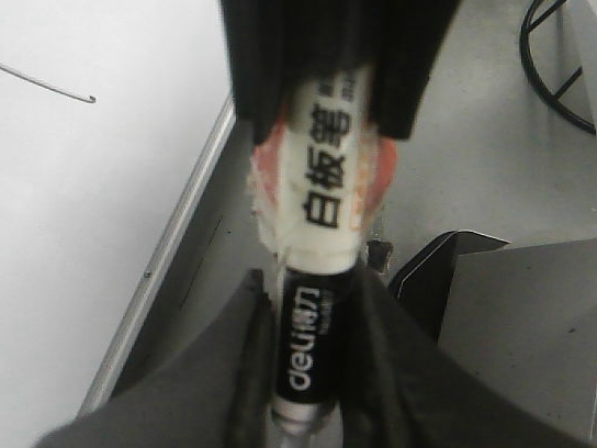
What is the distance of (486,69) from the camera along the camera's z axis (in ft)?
4.645

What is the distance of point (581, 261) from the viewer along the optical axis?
57.3cm

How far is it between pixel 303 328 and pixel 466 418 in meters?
0.041

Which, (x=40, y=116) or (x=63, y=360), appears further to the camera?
(x=63, y=360)

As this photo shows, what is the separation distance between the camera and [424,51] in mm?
72

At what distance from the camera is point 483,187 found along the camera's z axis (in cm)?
130.6

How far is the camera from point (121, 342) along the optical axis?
41.2cm

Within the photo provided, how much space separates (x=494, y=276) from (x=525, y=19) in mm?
1010

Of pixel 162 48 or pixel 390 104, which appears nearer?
pixel 390 104

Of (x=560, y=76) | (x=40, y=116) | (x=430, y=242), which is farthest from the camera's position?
(x=560, y=76)

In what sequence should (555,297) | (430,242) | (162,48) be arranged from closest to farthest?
(162,48)
(555,297)
(430,242)

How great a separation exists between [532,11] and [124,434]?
1.671m

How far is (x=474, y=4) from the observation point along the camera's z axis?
1.491 meters

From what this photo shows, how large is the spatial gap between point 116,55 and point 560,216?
1.170m

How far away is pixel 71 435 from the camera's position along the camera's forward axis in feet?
0.199

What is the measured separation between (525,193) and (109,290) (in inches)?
44.63

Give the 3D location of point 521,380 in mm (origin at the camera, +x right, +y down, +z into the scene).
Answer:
(236, 165, 581)

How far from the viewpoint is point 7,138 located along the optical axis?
0.327 metres

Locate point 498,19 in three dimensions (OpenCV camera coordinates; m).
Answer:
(0.561, -0.573, 1.468)

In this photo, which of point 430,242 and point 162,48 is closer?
point 162,48

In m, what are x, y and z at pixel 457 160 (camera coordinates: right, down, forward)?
(0.397, -0.158, 1.333)

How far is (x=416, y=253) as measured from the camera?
49.67 inches

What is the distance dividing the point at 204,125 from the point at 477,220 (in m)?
0.976
